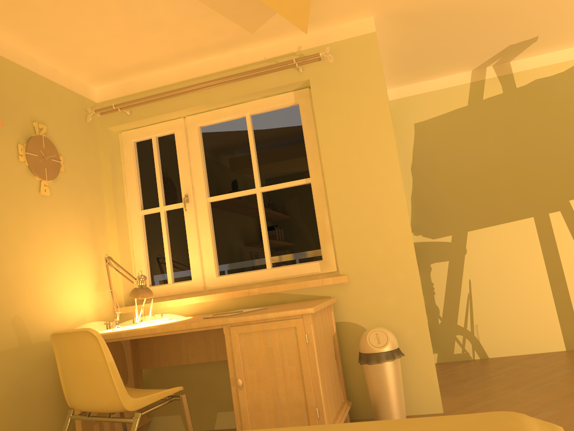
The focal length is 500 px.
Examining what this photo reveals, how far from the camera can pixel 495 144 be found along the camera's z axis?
13.7 feet

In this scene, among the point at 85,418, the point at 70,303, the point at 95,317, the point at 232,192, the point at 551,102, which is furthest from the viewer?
the point at 551,102

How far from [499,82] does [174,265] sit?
121 inches

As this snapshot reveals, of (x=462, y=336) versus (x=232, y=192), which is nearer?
(x=232, y=192)

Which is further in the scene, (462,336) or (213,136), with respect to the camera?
(462,336)

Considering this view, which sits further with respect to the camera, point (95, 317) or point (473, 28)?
point (473, 28)

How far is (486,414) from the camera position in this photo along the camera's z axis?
135cm

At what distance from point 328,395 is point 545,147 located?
2876 millimetres

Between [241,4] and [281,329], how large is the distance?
1774 mm

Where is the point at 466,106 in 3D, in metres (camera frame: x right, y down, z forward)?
(1.54, -0.93, 4.27)

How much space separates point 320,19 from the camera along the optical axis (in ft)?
10.0

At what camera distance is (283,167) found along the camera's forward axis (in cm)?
333

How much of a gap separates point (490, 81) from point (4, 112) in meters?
3.66

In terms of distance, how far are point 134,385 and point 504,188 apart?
3.21 metres

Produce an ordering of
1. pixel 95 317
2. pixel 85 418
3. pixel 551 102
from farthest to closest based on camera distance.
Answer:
pixel 551 102
pixel 95 317
pixel 85 418

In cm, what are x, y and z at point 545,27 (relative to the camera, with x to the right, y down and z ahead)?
(189, -137, 364)

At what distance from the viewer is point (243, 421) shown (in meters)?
2.38

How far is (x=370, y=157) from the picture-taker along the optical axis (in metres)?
3.03

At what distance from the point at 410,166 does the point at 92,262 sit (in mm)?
2692

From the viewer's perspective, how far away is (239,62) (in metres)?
3.31

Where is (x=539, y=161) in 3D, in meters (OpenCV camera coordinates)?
(2.07, -0.44, 4.08)

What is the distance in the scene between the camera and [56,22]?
8.79ft

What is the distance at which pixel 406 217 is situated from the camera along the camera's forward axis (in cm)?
295
